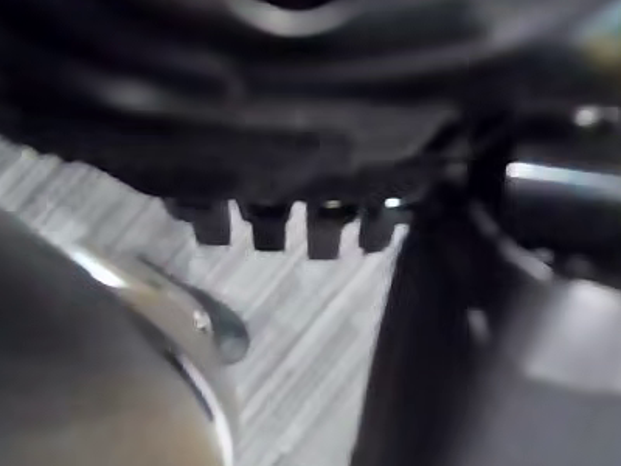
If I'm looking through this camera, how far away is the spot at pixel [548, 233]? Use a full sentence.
In camera coordinates, the spot at pixel [548, 233] has a depth of 1.9 inches.
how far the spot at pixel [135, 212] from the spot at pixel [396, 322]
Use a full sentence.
The estimated distance from the spot at pixel [396, 322] to the spot at pixel [135, 212] is 21.0 inches.
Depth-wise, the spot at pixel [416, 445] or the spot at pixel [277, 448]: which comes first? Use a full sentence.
Of the spot at pixel [277, 448] and the spot at pixel [416, 445], the one nearer the lens is the spot at pixel [416, 445].
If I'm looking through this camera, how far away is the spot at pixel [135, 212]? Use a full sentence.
In this image, the depth of the spot at pixel [135, 212] is roughly 21.5 inches.
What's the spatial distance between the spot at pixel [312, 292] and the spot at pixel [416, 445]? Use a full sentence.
The segment joining the spot at pixel [312, 292] and the spot at pixel [416, 445] has a length of 21.6 inches.
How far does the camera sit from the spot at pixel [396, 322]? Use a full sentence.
Looking through the camera, the spot at pixel [396, 322] is about 2.4 inches away.
